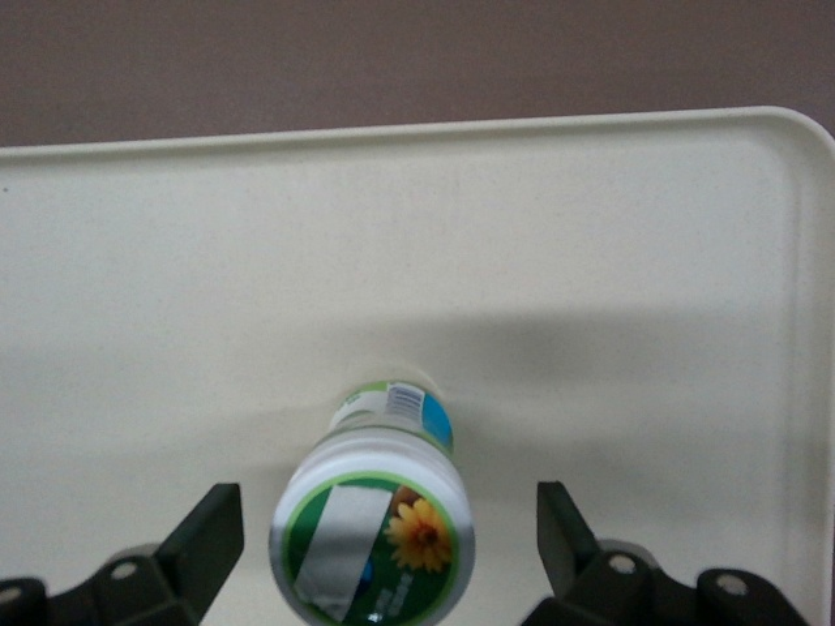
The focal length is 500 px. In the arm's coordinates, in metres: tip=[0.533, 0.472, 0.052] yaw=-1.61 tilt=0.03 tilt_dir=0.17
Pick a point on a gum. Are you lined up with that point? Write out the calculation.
Gum: at (373, 539)
Where the gripper would land: (392, 486)
Error right in the image ≈ -0.003 m
Error up in the image ≈ -0.002 m
Image right, in the arm's axes = (cos(yaw), sin(yaw)) = (cos(-1.61), sin(-1.61)) = (-0.039, -0.999)
Image up, in the arm's axes = (-sin(yaw), cos(yaw)) = (0.999, -0.039)
Move = error right × image right + error up × image up = -0.003 × (-0.039, -0.999) + (-0.002) × (0.999, -0.039) = (-0.002, 0.003) m
Goal = tip + move = (0.533, 0.472) + (-0.002, 0.003) = (0.531, 0.475) m
Distance to move = √((-0.002)² + 0.003²) = 0.004 m
Lined up (within 0.02 m)? 0.004 < 0.02, so yes
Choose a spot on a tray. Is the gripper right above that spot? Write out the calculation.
Tray: at (392, 261)
Where the gripper would land: (392, 486)
Error right in the image ≈ -0.003 m
Error up in the image ≈ 0.069 m
Image right, in the arm's axes = (cos(yaw), sin(yaw)) = (cos(-1.61), sin(-1.61)) = (-0.039, -0.999)
Image up, in the arm's axes = (-sin(yaw), cos(yaw)) = (0.999, -0.039)
Move = error right × image right + error up × image up = -0.003 × (-0.039, -0.999) + 0.069 × (0.999, -0.039) = (0.069, 0.000) m
Goal = tip + move = (0.533, 0.472) + (0.069, 0.000) = (0.602, 0.472) m
Distance to move = √(0.069² + 0.000²) = 0.069 m
Lined up (within 0.02 m)? 0.069 ≥ 0.02, so no
